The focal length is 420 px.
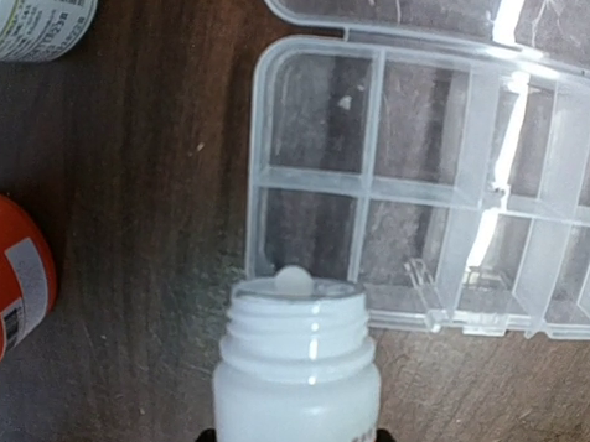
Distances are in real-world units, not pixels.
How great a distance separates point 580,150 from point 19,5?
5.59 inches

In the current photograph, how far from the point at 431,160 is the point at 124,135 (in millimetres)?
83

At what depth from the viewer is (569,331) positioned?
10.0 cm

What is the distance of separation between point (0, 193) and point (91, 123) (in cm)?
4.8

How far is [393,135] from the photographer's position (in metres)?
0.10

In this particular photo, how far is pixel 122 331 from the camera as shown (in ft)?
0.43

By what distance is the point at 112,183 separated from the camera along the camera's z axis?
0.375 feet

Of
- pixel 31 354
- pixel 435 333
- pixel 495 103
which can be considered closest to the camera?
pixel 495 103

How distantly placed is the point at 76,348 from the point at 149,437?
0.05m

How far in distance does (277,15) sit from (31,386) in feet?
0.58

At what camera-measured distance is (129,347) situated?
0.13 m

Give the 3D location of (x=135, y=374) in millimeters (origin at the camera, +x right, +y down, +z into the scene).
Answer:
(-58, 56, 138)

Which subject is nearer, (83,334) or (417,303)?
(417,303)

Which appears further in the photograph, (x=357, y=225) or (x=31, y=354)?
(x=31, y=354)

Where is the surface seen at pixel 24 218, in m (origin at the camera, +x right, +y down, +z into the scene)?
(-0.087, -0.001, 0.115)

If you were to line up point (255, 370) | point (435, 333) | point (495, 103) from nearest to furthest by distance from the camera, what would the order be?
point (255, 370)
point (495, 103)
point (435, 333)

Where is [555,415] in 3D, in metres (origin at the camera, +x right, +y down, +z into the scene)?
(0.100, 0.073, 0.126)

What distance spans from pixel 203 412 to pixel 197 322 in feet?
0.13

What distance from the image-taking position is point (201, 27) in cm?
9.8

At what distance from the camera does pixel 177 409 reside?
0.462ft

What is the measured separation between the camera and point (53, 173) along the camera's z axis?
11.5 centimetres

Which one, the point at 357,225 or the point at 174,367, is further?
the point at 174,367

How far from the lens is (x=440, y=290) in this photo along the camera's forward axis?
0.346ft
